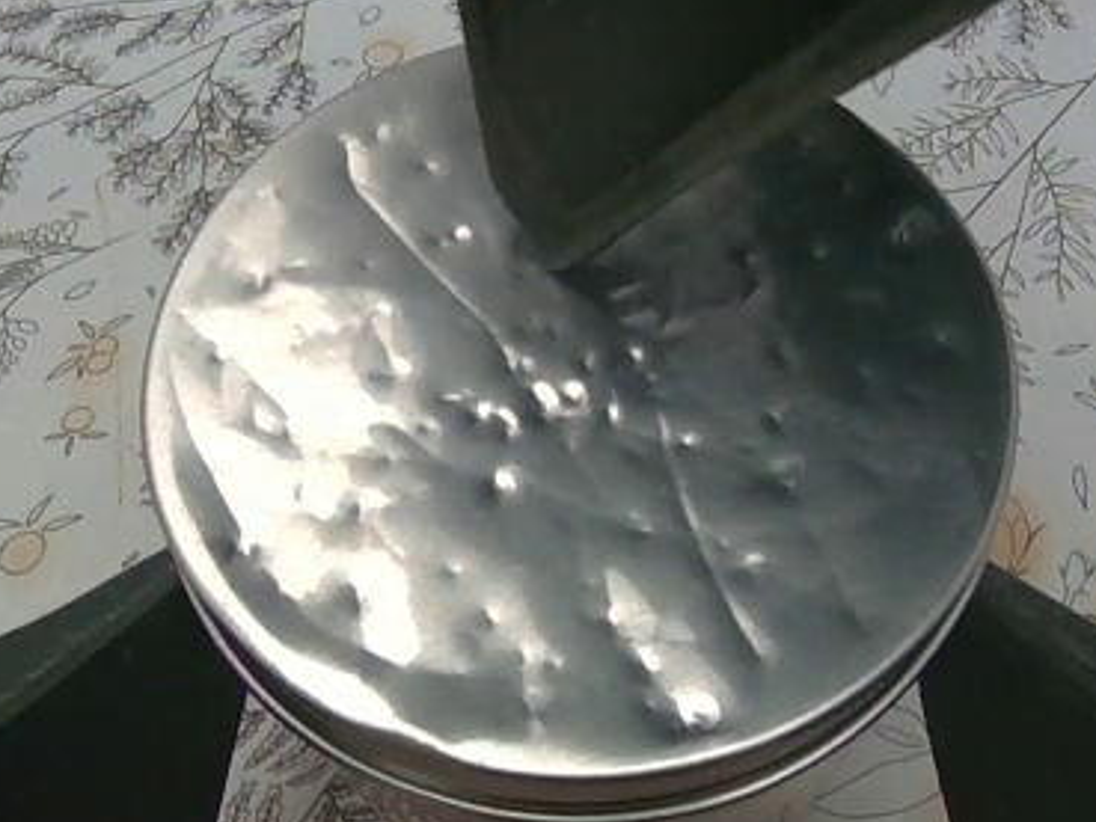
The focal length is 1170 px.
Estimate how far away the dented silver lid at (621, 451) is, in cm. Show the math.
Real size ~ 7.9 cm
Opposite edges: (145, 380), (1000, 508)
Size in pixels = sqrt((1000 - 145)**2 + (508 - 380)**2) = 865 px
Distance from the camera = focal length * real size / size in pixels = 1170 * 7.9 / 865 = 10.7 cm
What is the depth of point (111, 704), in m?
0.104
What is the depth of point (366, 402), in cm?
10.7
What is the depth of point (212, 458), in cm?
10.5
